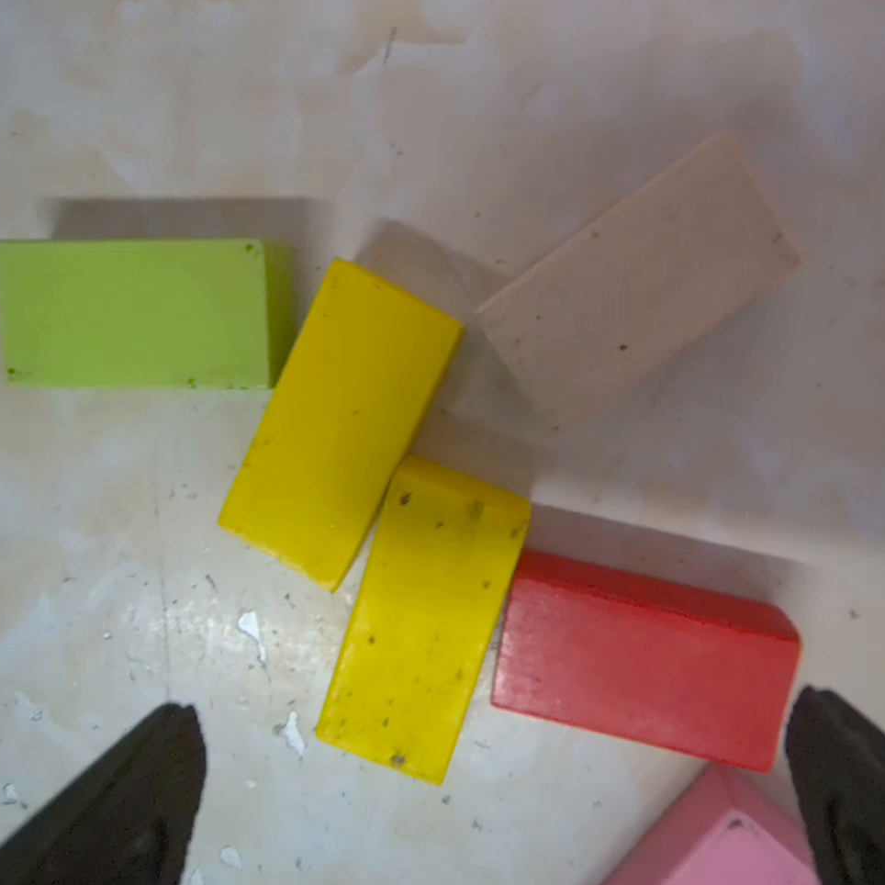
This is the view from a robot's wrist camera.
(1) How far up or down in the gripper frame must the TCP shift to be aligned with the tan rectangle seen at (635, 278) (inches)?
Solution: 1.9 in up
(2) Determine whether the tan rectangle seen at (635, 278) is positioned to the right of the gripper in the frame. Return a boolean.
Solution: true
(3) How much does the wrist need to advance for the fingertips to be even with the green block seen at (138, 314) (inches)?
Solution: 2.4 in
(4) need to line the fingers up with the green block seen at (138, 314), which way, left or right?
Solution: left
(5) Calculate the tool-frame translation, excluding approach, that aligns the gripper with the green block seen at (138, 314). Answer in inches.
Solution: 3.0 in left; 1.6 in up
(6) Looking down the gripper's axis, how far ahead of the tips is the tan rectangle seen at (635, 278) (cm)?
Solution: 6.1 cm
